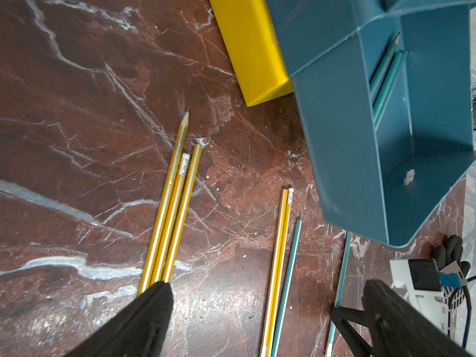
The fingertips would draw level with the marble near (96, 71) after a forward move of 11.5 cm.
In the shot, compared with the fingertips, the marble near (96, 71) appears higher.
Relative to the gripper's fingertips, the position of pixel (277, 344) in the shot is lower.
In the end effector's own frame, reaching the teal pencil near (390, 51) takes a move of 13.6 cm to the right, 10.5 cm up and 19.2 cm forward.
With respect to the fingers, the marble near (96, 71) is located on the left.
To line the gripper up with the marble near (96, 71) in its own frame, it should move 13.5 cm to the left and 8.7 cm up.
